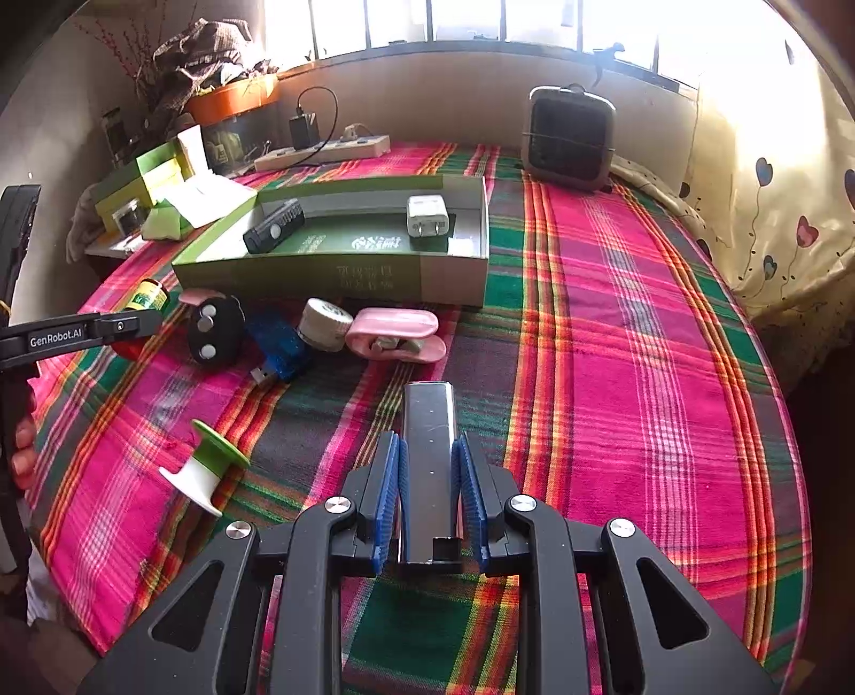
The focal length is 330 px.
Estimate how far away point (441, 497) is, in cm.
10.4
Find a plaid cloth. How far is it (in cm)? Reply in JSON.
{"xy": [609, 372], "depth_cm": 16.0}
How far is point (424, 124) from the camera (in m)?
0.534
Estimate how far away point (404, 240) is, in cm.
25.3
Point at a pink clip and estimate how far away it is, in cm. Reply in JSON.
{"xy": [375, 334], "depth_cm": 15.7}
